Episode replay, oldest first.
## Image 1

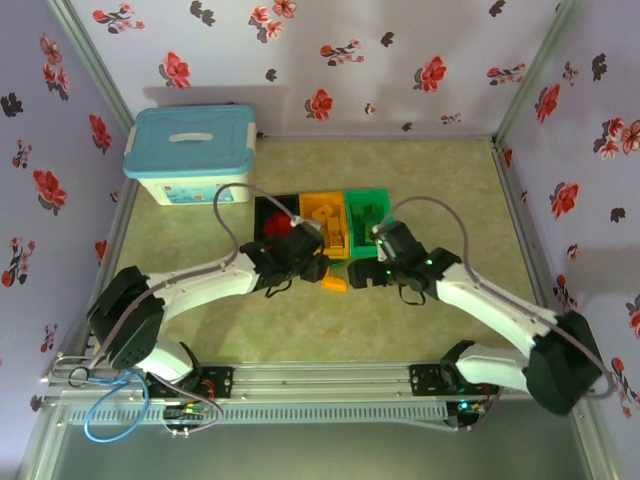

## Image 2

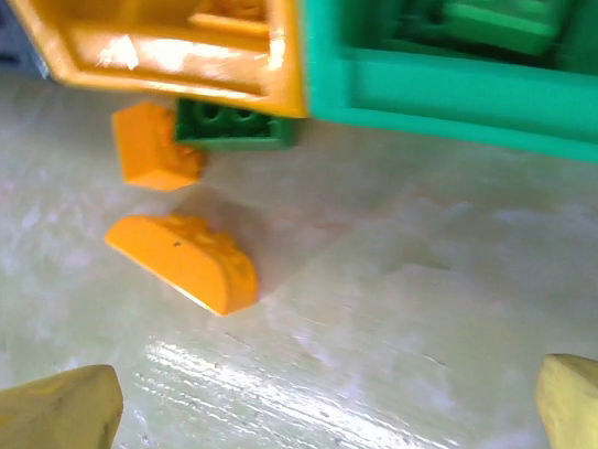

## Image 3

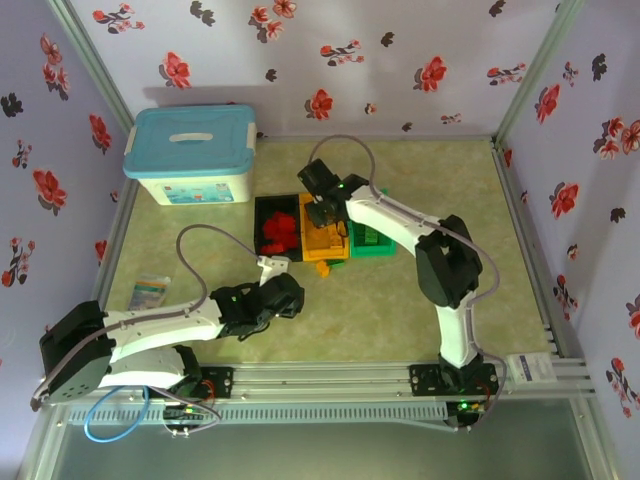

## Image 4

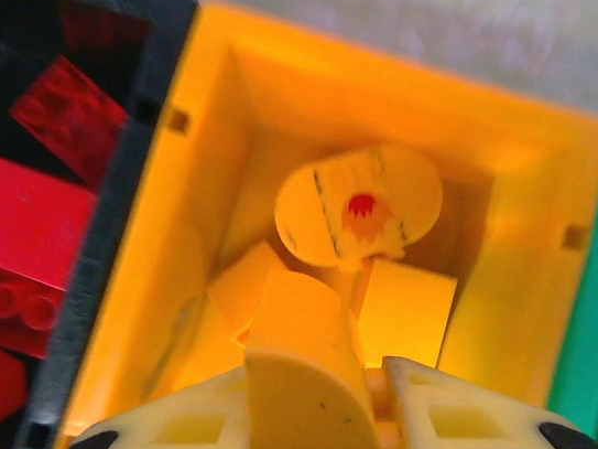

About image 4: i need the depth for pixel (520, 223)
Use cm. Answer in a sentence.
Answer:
I'd say 13.2 cm.
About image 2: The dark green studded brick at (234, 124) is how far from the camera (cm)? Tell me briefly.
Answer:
Roughly 18.2 cm.
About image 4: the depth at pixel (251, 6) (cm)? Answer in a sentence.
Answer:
The camera is 19.6 cm from pixel (251, 6).
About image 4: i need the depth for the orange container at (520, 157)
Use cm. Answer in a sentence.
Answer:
The depth is 13.0 cm.
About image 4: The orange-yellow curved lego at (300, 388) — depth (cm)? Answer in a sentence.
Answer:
I'd say 5.8 cm.
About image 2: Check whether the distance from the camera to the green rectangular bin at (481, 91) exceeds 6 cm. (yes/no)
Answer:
Yes
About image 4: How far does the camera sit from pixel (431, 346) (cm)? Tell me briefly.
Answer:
15.5 cm.
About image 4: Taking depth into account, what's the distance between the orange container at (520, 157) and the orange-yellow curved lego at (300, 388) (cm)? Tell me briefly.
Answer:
10.9 cm or so.
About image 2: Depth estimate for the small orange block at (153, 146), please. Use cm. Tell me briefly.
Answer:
Depth: 18.1 cm.
